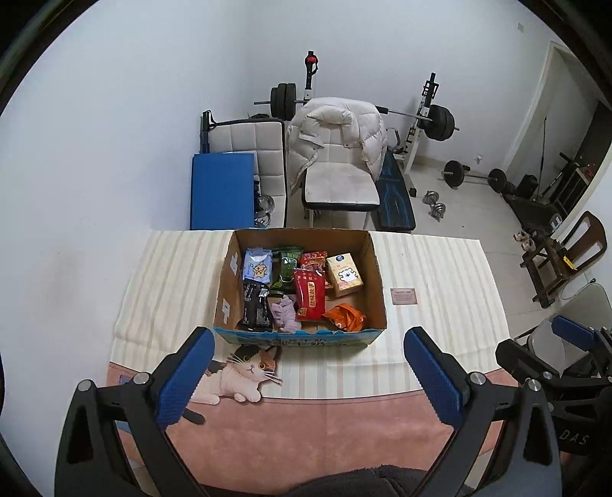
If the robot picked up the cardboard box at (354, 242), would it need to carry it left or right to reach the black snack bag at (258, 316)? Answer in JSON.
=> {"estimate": "left"}
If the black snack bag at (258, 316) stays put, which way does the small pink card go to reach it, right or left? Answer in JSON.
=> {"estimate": "left"}
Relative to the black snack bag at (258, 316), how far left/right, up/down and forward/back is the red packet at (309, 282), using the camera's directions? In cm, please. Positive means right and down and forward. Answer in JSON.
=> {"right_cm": 10.8, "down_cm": -7.3, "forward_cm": 1.9}
